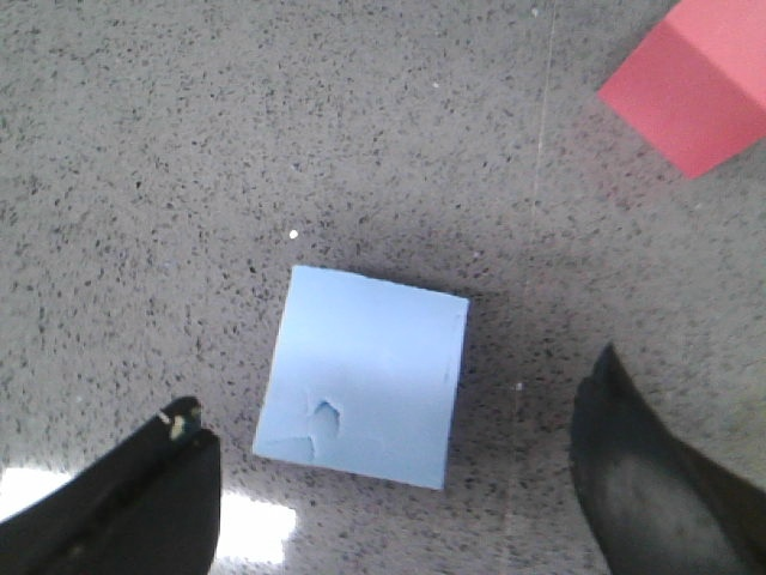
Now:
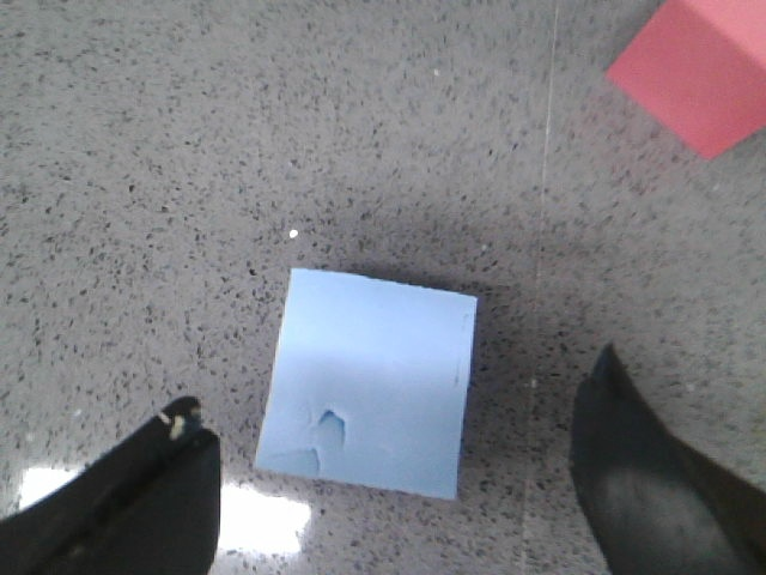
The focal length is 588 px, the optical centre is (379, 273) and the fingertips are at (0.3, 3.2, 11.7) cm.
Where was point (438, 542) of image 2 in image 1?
[423, 535]
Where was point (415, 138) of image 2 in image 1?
[414, 147]
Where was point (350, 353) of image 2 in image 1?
[346, 348]
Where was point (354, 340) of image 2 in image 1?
[350, 336]
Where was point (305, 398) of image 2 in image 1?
[302, 388]
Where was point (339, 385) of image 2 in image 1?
[334, 377]
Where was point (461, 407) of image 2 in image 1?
[450, 405]
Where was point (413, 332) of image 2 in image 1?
[407, 330]
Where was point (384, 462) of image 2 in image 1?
[376, 452]
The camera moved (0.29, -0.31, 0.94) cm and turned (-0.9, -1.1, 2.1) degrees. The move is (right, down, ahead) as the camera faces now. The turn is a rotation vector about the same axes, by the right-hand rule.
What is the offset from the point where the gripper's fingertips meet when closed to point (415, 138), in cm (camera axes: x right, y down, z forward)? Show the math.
In image 1: (414, 147)
Lens distortion: small
With the camera's turn undone = (414, 147) rotated by (0.9, 1.1, -2.1) degrees = (421, 136)
Shift in x = 421 - 415 = 6 px, too small to triangulate
Depth: about 26.0 cm
Right of the camera = (x - centre x) * depth / focal length = (415 - 379) * 26.0 / 588 = 1.6 cm
Down from the camera = (y - centre y) * depth / focal length = (138 - 273) * 26.0 / 588 = -6.0 cm
From the fingertips = (right, down, depth) - fingertips = (1.6, -6.0, 26.0) - (0.3, 3.2, 11.7) = (1.3, -9.2, 14.3) cm
Between the fingers? no
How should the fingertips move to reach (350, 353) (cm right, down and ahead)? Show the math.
In image 1: (346, 348)
Lens distortion: small
With the camera's turn undone = (346, 348) rotated by (0.9, 1.1, -2.1) degrees = (360, 340)
Shift in y = 340 - 353 = -13 px
Pixels from centre = 340 - 273 = 67 px
Depth = (focal length * move down - pixels from centre * move ahead) / shift = (588 * (-0.31) - 67 * 0.94) / (-13) = (-182.28 - 62.98) / (-13) = -245.26 / (-13) = 18.9 cm
Right of the camera = (x - centre x) * depth / focal length = (350 - 379) * 18.9 / 588 = -0.9 cm
Down from the camera = (y - centre y) * depth / focal length = (353 - 273) * 18.9 / 588 = 2.6 cm
From the fingertips = (right, down, depth) - fingertips = (-0.9, 2.6, 18.9) - (0.3, 3.2, 11.7) = (-1.2, -0.6, 7.2) cm
Between the fingers? no
